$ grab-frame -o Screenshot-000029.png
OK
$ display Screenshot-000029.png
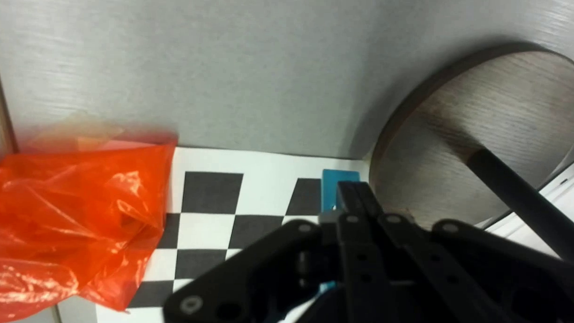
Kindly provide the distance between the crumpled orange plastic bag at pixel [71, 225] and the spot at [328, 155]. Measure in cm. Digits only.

17.5

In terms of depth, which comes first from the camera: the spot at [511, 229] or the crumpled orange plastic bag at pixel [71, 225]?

crumpled orange plastic bag at pixel [71, 225]

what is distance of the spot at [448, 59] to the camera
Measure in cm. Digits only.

22.0

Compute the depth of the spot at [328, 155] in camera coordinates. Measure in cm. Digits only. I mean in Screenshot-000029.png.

25.0

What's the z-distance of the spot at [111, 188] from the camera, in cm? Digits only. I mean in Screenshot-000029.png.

21.4

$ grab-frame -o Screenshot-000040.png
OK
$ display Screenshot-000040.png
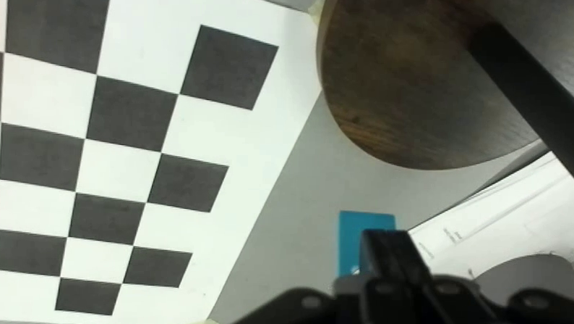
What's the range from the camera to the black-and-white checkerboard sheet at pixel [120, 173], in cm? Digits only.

30.1

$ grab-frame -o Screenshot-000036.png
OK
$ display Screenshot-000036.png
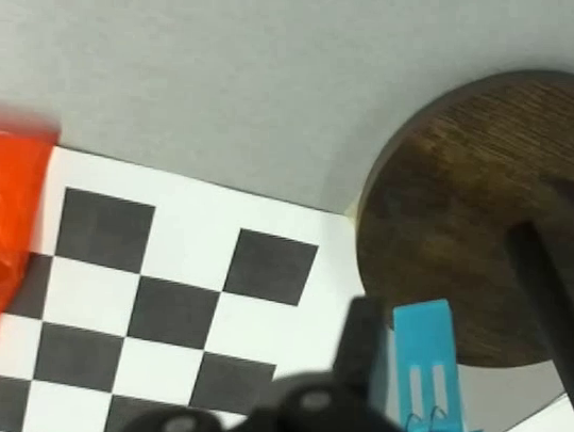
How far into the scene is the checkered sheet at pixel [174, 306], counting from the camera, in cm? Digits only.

41.9

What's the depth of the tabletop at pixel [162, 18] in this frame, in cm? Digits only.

34.5

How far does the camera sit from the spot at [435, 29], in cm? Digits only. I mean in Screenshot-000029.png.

20.5

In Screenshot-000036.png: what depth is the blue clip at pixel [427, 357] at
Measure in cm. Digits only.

27.8

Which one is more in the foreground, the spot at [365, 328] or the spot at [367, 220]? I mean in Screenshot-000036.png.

spot at [365, 328]

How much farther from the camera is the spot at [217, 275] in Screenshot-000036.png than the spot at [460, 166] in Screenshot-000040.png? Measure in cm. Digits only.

9.1

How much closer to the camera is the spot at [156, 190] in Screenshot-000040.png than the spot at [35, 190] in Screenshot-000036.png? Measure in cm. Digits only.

7.1

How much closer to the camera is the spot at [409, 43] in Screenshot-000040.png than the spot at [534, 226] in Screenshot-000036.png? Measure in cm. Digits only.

11.1

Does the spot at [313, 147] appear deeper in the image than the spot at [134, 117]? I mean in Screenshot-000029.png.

yes

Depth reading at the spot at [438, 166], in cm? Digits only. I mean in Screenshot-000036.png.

35.7

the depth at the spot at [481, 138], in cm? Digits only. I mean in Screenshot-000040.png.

30.5

